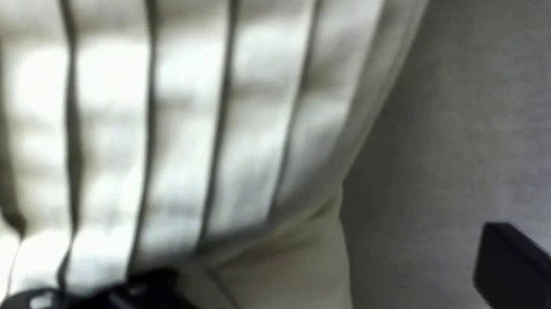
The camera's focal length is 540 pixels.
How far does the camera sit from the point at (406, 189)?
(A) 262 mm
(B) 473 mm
A
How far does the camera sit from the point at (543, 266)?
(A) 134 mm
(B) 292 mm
A
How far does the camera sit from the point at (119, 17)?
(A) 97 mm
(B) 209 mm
A
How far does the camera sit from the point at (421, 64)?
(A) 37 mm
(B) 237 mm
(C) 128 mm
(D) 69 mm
B
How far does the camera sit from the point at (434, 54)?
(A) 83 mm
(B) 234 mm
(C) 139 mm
B
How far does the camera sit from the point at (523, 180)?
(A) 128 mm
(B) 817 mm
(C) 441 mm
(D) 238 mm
D
